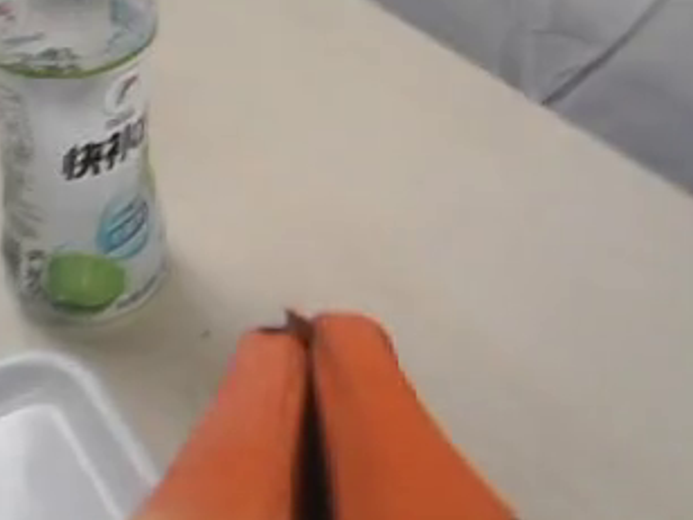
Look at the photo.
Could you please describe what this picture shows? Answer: A gripper with orange fingers reaches over a pale surface, with a labelled bottle and part of a white tray on the left and grey material at the top right.
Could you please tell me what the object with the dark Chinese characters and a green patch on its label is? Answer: A plastic bottle
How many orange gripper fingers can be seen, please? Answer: There are two orange gripper fingers.
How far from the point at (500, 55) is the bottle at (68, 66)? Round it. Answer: About 40 cm.
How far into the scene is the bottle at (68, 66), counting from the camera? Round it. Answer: About 36 cm.
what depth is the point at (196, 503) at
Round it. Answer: About 8 cm.
